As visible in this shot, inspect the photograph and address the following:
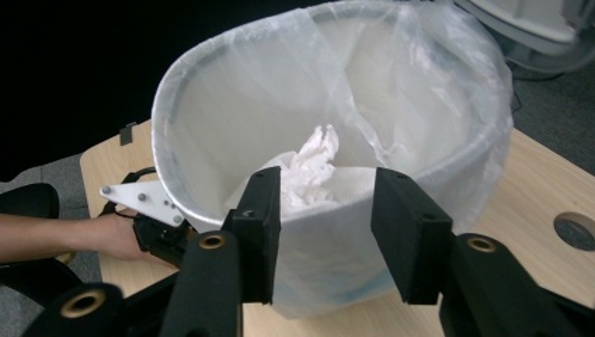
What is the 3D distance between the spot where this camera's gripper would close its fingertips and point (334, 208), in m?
0.030

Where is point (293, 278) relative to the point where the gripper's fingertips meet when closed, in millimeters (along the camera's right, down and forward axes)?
(-11, 55, 59)

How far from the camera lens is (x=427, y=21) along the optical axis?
0.675 feet

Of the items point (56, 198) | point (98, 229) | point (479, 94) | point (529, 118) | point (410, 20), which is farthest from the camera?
point (529, 118)

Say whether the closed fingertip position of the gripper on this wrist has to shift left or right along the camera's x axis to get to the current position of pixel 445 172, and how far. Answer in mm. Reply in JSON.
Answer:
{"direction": "right", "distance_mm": 61}

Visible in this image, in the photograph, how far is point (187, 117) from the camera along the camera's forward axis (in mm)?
230

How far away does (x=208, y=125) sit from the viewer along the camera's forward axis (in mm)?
253

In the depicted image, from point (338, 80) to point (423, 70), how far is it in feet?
0.252

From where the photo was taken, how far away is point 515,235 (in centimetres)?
35.7

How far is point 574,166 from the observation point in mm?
400

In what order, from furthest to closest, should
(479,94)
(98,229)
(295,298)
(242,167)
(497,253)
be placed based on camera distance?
(98,229)
(242,167)
(295,298)
(479,94)
(497,253)

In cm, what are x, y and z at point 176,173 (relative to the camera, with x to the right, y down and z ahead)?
(-6.9, 0.3, 17.5)

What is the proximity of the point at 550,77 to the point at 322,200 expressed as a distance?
67.88 inches

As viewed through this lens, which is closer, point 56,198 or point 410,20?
point 410,20

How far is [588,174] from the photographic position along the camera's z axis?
390mm

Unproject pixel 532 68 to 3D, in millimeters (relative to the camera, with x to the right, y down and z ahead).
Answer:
(123, -52, 158)

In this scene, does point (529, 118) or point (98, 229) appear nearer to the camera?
point (98, 229)

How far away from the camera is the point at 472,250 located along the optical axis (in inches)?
2.54

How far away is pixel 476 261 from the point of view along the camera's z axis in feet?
0.200

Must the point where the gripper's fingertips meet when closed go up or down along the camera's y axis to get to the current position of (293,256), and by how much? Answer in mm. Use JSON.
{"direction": "down", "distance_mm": 38}

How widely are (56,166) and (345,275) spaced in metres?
1.750

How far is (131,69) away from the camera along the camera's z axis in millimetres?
1103

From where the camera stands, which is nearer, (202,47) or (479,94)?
(479,94)

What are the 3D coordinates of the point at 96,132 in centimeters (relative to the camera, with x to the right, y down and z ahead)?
(-80.5, -14.3, 121.4)

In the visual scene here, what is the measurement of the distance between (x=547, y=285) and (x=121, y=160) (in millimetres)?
613

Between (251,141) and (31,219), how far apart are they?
28.6cm

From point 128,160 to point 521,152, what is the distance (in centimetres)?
60.6
